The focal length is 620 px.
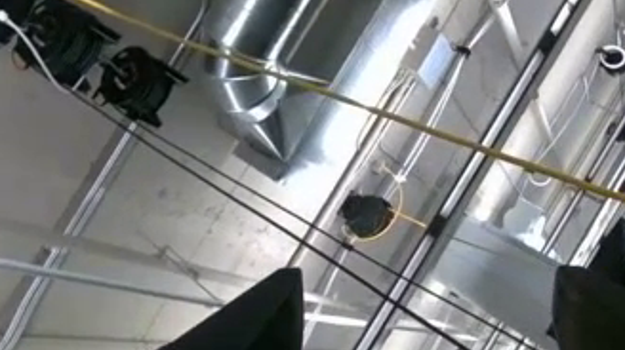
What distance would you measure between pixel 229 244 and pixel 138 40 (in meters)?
1.24

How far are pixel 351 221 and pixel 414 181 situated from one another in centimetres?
57.5

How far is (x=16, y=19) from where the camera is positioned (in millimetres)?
1739

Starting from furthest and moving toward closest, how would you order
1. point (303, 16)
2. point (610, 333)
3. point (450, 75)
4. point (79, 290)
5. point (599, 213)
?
point (599, 213)
point (450, 75)
point (79, 290)
point (303, 16)
point (610, 333)

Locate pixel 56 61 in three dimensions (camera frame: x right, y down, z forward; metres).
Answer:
(-0.737, -0.327, 1.870)

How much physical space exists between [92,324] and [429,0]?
2218mm

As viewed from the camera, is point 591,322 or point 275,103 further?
point 275,103

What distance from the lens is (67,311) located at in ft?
9.27

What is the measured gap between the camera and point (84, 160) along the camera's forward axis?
2461 mm

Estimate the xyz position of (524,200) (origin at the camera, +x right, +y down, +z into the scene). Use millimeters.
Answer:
(1640, 198, 4664)

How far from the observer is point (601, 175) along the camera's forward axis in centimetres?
500.3

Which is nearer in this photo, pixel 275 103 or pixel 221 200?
pixel 275 103

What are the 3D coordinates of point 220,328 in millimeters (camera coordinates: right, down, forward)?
(-12, 20, 82)

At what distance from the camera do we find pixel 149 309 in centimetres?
319.8

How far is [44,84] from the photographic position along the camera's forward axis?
7.279 ft

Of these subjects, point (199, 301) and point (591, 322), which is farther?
point (199, 301)

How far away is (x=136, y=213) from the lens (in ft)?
8.96

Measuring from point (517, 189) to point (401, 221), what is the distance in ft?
3.58

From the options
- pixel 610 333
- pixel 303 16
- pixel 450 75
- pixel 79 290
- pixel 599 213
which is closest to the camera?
pixel 610 333

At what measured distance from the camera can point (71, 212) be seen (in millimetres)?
2512

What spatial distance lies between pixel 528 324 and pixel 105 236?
2472mm

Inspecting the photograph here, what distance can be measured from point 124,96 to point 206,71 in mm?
304

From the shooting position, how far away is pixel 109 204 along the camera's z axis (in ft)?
8.53
